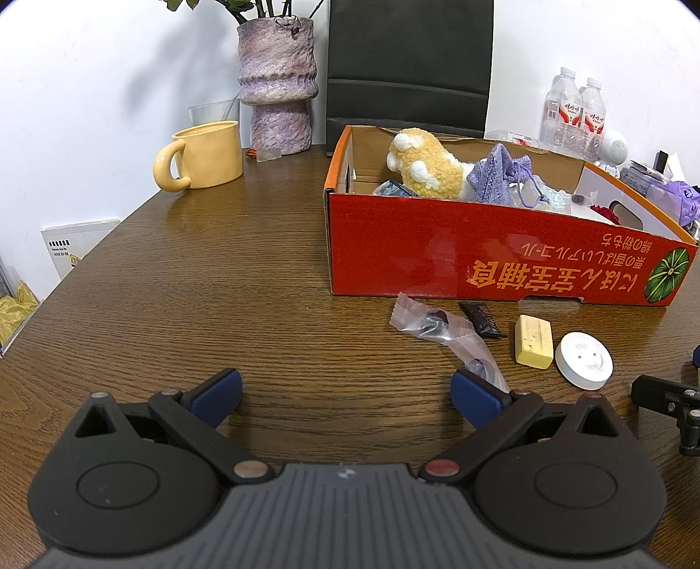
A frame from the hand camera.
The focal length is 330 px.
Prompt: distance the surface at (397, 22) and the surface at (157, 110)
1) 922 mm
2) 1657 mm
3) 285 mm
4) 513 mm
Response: 4) 513 mm

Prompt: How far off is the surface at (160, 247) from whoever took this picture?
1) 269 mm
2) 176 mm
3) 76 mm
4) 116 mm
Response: 1) 269 mm

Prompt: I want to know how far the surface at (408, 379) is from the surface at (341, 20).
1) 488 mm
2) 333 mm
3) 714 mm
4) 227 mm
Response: 1) 488 mm

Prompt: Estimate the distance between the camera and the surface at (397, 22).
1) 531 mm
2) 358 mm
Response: 2) 358 mm

